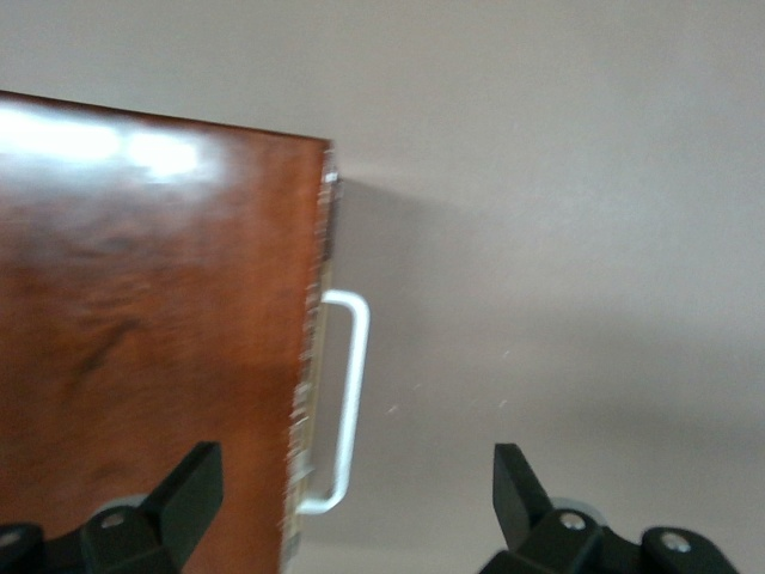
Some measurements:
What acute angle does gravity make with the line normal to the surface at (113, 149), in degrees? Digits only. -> 1
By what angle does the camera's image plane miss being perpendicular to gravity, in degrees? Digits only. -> 9
